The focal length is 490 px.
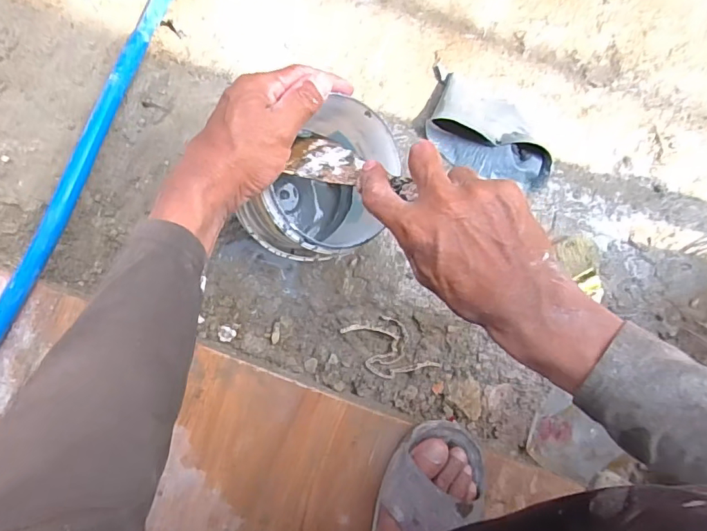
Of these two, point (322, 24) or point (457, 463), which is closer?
point (457, 463)

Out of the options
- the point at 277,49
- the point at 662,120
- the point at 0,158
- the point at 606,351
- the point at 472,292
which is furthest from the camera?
the point at 662,120

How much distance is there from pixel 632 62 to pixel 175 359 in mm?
657

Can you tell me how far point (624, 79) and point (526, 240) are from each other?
0.447 meters

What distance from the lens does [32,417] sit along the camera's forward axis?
0.235 meters

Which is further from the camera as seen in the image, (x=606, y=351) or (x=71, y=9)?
(x=71, y=9)

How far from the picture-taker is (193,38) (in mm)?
528

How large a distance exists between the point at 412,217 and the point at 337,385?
0.245 metres

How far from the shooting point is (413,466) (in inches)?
18.14

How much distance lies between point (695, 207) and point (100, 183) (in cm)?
67.4

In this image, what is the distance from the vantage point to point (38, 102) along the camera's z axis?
0.483 metres

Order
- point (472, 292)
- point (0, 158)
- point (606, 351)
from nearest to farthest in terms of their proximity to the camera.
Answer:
point (606, 351)
point (472, 292)
point (0, 158)

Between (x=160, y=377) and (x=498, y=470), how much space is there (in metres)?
0.384

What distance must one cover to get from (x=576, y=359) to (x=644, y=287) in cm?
36.4

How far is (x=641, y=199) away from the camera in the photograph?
1.951 feet

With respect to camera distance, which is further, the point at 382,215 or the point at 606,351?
the point at 382,215

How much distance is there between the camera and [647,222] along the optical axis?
586mm

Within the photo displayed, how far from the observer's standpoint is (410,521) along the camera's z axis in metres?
0.451

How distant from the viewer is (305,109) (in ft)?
1.166

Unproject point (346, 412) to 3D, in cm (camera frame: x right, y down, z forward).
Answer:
(-0.7, 14.4, 48.5)

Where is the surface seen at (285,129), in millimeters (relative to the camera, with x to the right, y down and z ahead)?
(-47, -93, 340)

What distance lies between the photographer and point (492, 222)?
12.29 inches

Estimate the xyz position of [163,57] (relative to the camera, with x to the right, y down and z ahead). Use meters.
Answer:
(-0.200, -0.218, 0.518)
